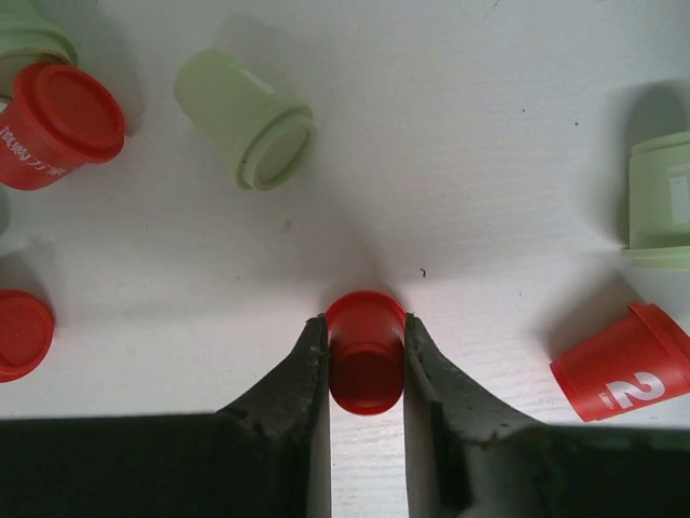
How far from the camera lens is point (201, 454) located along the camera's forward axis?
0.038m

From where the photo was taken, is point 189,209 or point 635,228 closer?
point 635,228

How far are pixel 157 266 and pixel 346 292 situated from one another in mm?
76

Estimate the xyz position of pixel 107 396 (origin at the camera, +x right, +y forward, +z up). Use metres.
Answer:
(-0.105, 0.184, -0.060)

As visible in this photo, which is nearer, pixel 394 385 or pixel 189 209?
pixel 394 385

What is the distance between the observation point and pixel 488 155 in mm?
148

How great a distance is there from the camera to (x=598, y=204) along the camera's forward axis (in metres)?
0.148

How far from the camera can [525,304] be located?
15.8cm

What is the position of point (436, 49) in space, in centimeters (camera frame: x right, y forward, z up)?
(3.1, 14.2, 7.2)

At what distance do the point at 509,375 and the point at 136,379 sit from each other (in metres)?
0.155

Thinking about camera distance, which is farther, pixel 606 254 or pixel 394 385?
pixel 606 254

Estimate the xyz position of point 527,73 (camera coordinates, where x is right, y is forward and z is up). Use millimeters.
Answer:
(61, 141, 63)

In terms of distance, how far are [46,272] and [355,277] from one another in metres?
0.128

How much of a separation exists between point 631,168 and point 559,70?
4.2cm

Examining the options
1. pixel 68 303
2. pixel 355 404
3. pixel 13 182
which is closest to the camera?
pixel 355 404

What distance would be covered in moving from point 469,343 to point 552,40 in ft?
0.360

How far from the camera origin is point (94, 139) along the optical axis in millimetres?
141

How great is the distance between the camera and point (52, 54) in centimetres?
13.8

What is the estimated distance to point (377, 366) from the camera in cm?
12.5

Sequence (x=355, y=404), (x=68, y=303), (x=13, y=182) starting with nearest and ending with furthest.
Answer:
(x=355, y=404) < (x=13, y=182) < (x=68, y=303)

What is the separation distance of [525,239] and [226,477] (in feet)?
0.455

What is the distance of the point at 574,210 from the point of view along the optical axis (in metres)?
0.149

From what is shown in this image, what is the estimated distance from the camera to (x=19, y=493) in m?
0.037
